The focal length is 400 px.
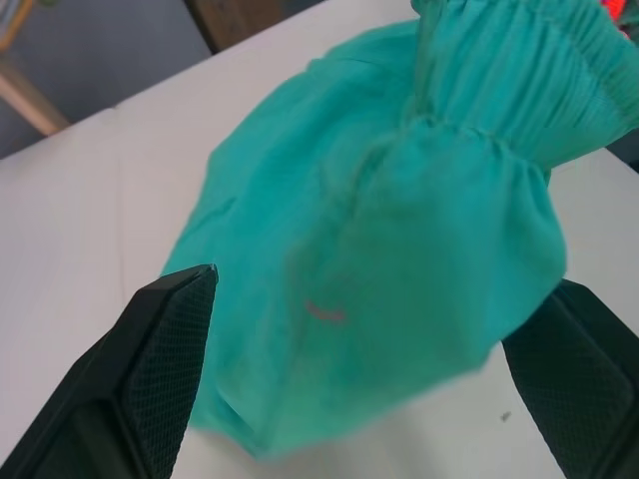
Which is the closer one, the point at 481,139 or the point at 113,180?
the point at 481,139

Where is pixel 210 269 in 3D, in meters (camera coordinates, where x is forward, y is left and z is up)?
(0.100, 0.028, -0.007)

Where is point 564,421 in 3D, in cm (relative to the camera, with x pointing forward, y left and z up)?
(7.3, -4.6, -3.4)

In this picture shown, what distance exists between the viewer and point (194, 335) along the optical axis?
0.286ft

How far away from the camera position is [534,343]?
0.079 m

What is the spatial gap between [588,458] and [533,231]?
0.041 meters

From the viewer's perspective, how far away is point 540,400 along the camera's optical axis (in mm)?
79

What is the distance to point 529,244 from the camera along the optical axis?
0.249 ft

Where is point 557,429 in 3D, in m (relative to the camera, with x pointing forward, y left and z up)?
(0.075, -0.046, -0.036)

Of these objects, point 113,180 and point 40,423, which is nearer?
point 40,423

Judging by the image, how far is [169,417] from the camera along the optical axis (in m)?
0.072

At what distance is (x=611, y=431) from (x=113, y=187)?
18.98 inches

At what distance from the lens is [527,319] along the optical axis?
0.080 metres

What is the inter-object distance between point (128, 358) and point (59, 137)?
0.633m

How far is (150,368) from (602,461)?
7.6 cm

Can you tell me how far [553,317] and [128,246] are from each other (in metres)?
0.382

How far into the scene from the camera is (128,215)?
16.03 inches

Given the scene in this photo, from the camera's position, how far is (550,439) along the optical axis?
77 mm

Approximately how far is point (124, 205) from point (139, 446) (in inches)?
15.99

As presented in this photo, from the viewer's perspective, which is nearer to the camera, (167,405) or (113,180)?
(167,405)

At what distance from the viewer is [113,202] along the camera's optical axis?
0.428 metres
